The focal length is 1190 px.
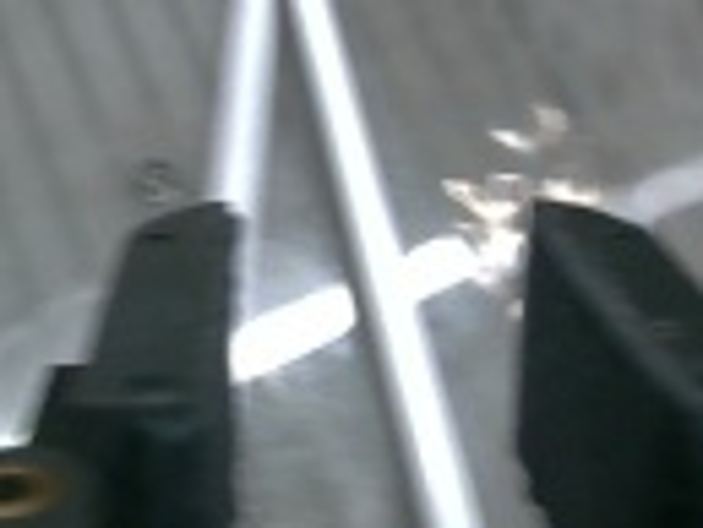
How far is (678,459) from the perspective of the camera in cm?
7.6

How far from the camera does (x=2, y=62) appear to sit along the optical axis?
20.0 cm

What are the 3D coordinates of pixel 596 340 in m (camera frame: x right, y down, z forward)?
(0.018, 0.005, 0.087)

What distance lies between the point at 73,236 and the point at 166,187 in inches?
0.69

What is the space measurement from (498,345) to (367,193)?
0.034 metres

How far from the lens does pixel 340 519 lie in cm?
18.6

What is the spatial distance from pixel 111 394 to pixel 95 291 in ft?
0.388

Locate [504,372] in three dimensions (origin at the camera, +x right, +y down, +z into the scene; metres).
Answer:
(0.025, 0.018, 0.198)

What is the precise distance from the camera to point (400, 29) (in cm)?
21.4

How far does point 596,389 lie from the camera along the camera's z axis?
87 millimetres

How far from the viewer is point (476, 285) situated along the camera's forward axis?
20.2cm

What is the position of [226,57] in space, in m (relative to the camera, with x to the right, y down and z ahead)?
(-0.022, -0.037, 0.206)

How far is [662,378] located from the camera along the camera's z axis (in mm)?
78

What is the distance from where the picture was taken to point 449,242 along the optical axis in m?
0.203

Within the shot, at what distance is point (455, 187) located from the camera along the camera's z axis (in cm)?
20.7
